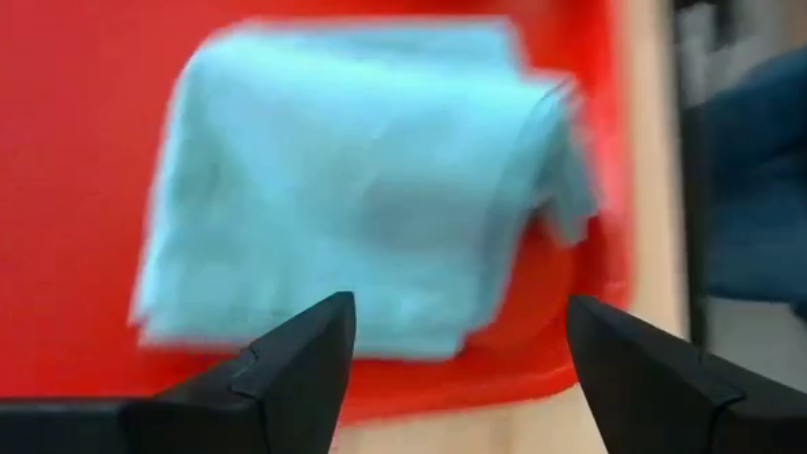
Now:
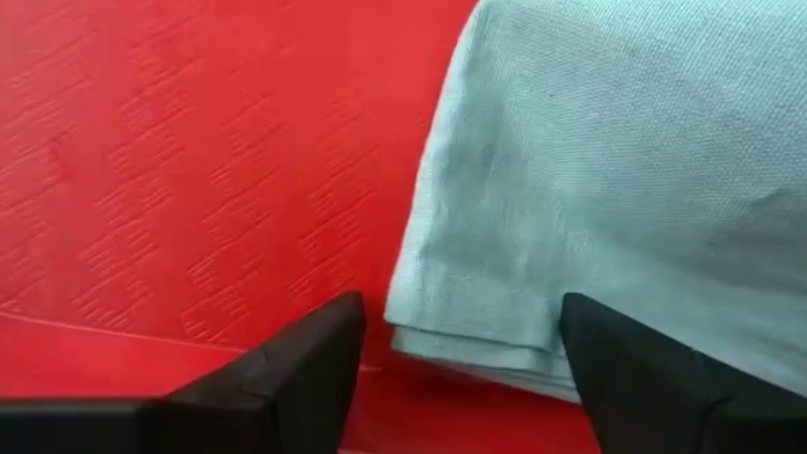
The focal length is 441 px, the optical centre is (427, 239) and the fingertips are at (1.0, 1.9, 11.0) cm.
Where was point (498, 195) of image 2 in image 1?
[224, 205]
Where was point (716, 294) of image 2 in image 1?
[372, 254]
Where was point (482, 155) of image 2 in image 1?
[208, 178]
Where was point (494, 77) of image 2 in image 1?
[207, 123]
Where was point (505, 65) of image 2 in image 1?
[213, 115]
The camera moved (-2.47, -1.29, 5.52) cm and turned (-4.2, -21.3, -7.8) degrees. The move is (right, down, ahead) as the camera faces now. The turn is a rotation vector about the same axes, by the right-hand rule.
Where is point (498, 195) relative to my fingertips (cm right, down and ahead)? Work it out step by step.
Same point in image 1: (224, 205)
Lens distortion: small
With the camera's turn undone = (224, 205) rotated by (4.2, 21.3, 7.8) degrees = (407, 162)
Parallax in x = 407 - 498 = -91 px
Pixels from centre = 407 - 427 = -20 px
Depth = (focal length * move right - pixels from centre * move ahead) / parallax = (441 * (-2.47) - (-20) * 5.52) / (-91) = (-1089.27 - (-110.4)) / (-91) = -978.87 / (-91) = 10.8 cm
Right of the camera = (x - centre x) * depth / focal length = (498 - 427) * 10.8 / 441 = 1.7 cm
Down from the camera = (y - centre y) * depth / focal length = (195 - 239) * 10.8 / 441 = -1.1 cm
From the fingertips = (right, down, depth) - fingertips = (1.7, -1.1, 10.8) - (1.0, 1.9, 11.0) = (0.7, -3.0, -0.2) cm
If I closed now, would that point be between the fingertips? no
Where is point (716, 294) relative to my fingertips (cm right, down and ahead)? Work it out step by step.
Same point in image 1: (372, 254)
Lens distortion: small
With the camera's turn undone = (372, 254) rotated by (4.2, 21.3, 7.8) degrees = (539, 225)
Parallax in x = 539 - 716 = -177 px
Pixels from centre = 539 - 427 = 112 px
Depth = (focal length * move right - pixels from centre * move ahead) / parallax = (441 * (-2.47) - 112 * 5.52) / (-177) = (-1089.27 - 618.24) / (-177) = -1707.51 / (-177) = 9.6 cm
Right of the camera = (x - centre x) * depth / focal length = (716 - 427) * 9.6 / 441 = 6.3 cm
Down from the camera = (y - centre y) * depth / focal length = (294 - 239) * 9.6 / 441 = 1.2 cm
From the fingertips = (right, down, depth) - fingertips = (6.3, 1.2, 9.6) - (1.0, 1.9, 11.0) = (5.3, -0.7, -1.4) cm
If I closed now, would that point be between the fingertips? no
